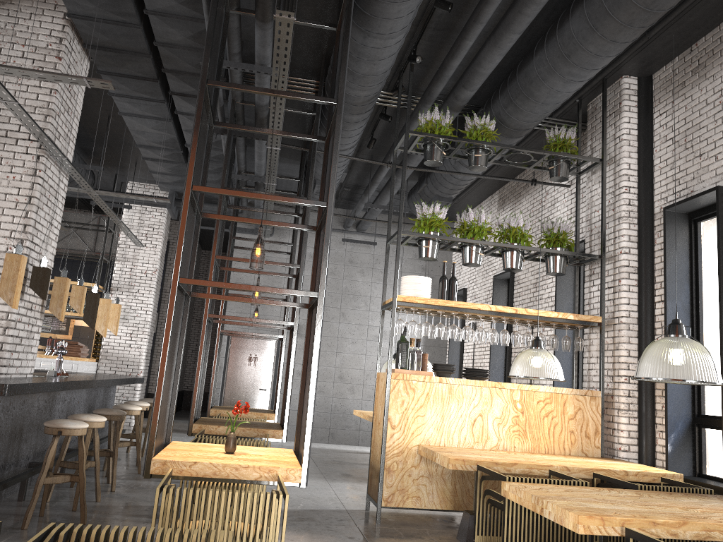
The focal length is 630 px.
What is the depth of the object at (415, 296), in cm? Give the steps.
Edge pixels: (399, 295), (431, 297)
Real size ≈ 34.2 cm
Size in the image = √((431 − 399)² + (297 − 295)²) = 32 px
Depth = focal length × real size / size in the image = 630 × 34.2 / 32 = 673.3 cm
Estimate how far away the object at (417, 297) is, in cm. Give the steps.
Edge pixels: (406, 296), (430, 297)
Real size ≈ 25.8 cm
Size in the image = √((430 − 406)² + (297 − 296)²) = 24 px
Depth = focal length × real size / size in the image = 630 × 25.8 / 24 = 677.2 cm
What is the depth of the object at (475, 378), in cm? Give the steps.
Edge pixels: (462, 377), (488, 375)
Real size ≈ 27.4 cm
Size in the image = √((488 − 462)² + (377 − 375)²) = 26 px
Depth = focal length × real size / size in the image = 630 × 27.4 / 26 = 663.9 cm
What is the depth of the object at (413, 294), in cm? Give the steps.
Edge pixels: (401, 293), (431, 294)
Real size ≈ 32.4 cm
Size in the image = √((431 − 401)² + (294 − 293)²) = 30 px
Depth = focal length × real size / size in the image = 630 × 32.4 / 30 = 680.4 cm
